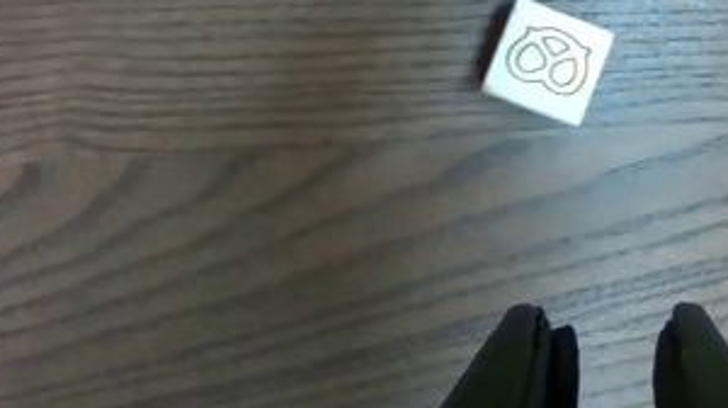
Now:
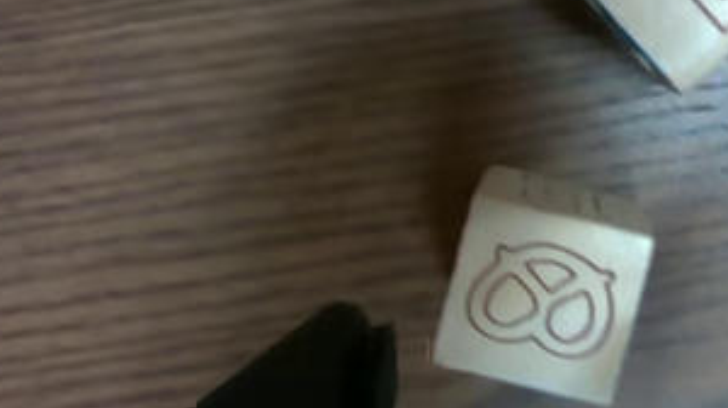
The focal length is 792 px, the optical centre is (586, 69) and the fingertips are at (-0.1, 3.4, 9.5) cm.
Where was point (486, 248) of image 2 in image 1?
[521, 27]
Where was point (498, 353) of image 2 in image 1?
[521, 88]
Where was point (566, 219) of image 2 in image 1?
[567, 17]
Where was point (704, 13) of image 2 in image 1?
out of view
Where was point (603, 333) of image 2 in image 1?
[580, 83]
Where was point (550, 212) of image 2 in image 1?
[559, 12]
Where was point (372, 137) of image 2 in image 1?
out of view
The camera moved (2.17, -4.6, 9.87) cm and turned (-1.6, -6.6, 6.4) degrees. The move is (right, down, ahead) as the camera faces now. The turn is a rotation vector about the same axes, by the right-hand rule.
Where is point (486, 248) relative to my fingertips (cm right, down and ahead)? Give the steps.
Same point in image 1: (521, 27)
Lens distortion: small
With the camera's turn undone = (521, 27) rotated by (1.6, 6.6, -6.4) degrees = (607, 7)
Parallax in y = 7 − 248 = -241 px
Pixels from centre = 7 − 69 = -62 px
Depth = (focal length × move down − pixels from centre × move ahead) ÷ parallax = (792 × (-4.6) − (-62) × 9.87) ÷ (-241) = (-3643.2 − (-611.94)) ÷ (-241) = -3031.26 ÷ (-241) = 12.6 cm
Right of the camera = (x − centre x) × depth ÷ focal length = (486 − 586) × 12.6 ÷ 792 = -1.6 cm
Down from the camera = (y − centre y) × depth ÷ focal length = (248 − 69) × 12.6 ÷ 792 = 2.8 cm
From the fingertips = (right, down, depth) − fingertips = (-1.6, 2.8, 12.6) − (-0.1, 3.4, 9.5) = (-1.5, -0.6, 3.1) cm
Between the fingers? no
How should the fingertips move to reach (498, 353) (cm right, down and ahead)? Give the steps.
Same point in image 1: (521, 88)
Lens distortion: small
With the camera's turn undone = (521, 88) rotated by (1.6, 6.6, -6.4) degrees = (613, 68)
Parallax in y = 68 − 353 = -285 px
Pixels from centre = 68 − 69 = -1 px
Depth = (focal length × move down − pixels from centre × move ahead) ÷ parallax = (792 × (-4.6) − (-1) × 9.87) ÷ (-285) = (-3643.2 − (-9.87)) ÷ (-285) = -3633.33 ÷ (-285) = 12.7 cm
Right of the camera = (x − centre x) × depth ÷ focal length = (498 − 586) × 12.7 ÷ 792 = -1.4 cm
Down from the camera = (y − centre y) × depth ÷ focal length = (353 − 69) × 12.7 ÷ 792 = 4.6 cm
From the fingertips = (right, down, depth) − fingertips = (-1.4, 4.6, 12.7) − (-0.1, 3.4, 9.5) = (-1.3, 1.2, 3.2) cm
Between the fingers? no
